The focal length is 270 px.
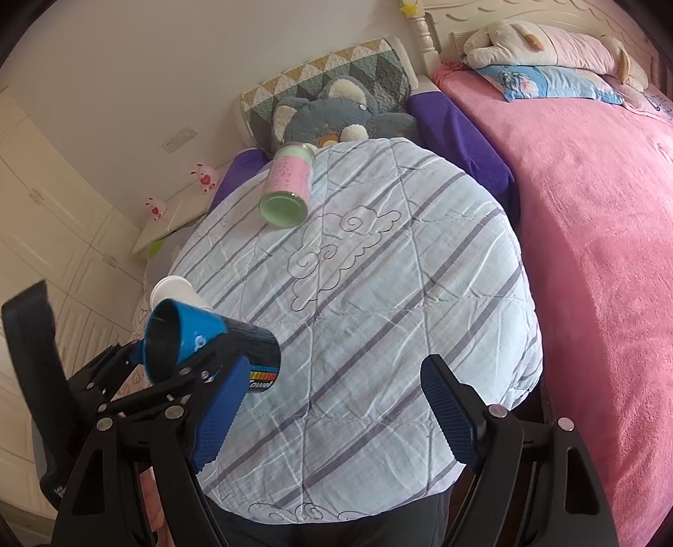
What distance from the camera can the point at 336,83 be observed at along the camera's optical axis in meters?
0.792

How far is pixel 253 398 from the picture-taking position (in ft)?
0.812

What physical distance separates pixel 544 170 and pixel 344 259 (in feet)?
1.691

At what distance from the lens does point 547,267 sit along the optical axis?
16.55 inches

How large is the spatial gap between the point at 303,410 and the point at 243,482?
0.351 ft

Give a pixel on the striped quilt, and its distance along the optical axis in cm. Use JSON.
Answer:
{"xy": [382, 295], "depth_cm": 25.4}

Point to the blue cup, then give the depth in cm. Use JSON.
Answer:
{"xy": [196, 338], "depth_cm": 15.9}

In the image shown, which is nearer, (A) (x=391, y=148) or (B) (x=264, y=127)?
(A) (x=391, y=148)

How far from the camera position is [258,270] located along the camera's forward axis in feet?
1.153

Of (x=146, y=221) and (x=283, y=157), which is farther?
(x=146, y=221)

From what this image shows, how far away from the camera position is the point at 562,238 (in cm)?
36.2

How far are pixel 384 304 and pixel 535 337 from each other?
0.535 feet

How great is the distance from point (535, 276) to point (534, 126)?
0.424 metres

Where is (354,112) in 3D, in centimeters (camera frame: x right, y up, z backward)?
(6.4, 56.1, -81.4)

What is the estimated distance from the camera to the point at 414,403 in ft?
0.616

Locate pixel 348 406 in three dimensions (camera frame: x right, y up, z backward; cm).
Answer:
(1.0, -11.2, -20.7)

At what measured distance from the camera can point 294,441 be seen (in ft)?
0.674

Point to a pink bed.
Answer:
[600, 251]

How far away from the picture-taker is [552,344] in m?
0.405
